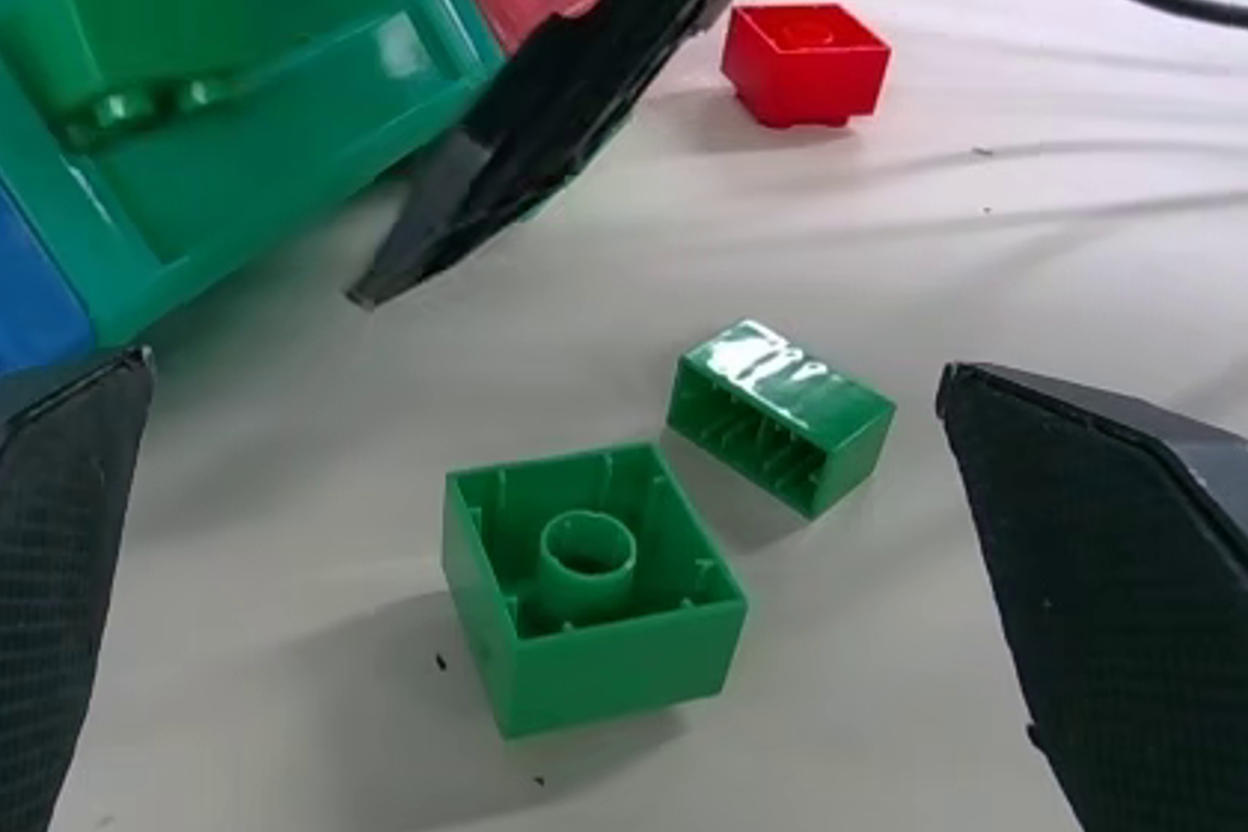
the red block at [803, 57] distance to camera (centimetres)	29.8
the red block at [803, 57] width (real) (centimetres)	4.2
